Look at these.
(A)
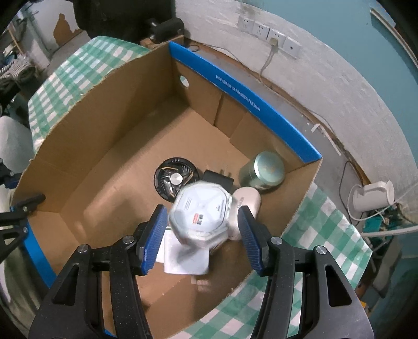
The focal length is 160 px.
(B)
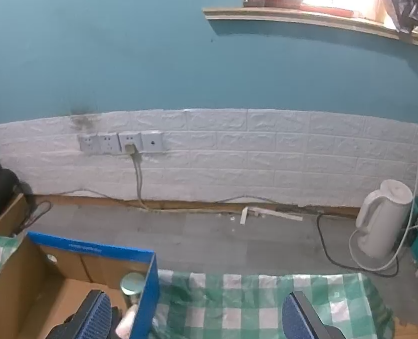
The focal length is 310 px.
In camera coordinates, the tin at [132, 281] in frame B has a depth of four hundred thirty-six millimetres.
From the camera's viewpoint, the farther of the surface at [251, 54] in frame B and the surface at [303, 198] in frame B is the surface at [303, 198] in frame B.
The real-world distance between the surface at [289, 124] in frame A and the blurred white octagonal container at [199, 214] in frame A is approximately one hundred nineteen millimetres.
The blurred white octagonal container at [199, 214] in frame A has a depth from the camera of one hundred thirty-three millimetres.
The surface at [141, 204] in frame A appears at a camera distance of two hundred fourteen millimetres.
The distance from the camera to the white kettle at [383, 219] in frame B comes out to eight hundred eighty-nine millimetres.
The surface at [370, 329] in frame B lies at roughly three hundred eighty-nine millimetres from the camera.
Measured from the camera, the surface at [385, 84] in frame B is eight hundred forty-four millimetres away.
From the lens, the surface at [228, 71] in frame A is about eight hundred fourteen millimetres away.
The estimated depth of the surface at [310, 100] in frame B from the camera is nine hundred twenty-seven millimetres.
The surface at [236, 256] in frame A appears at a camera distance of one hundred thirty-nine millimetres.
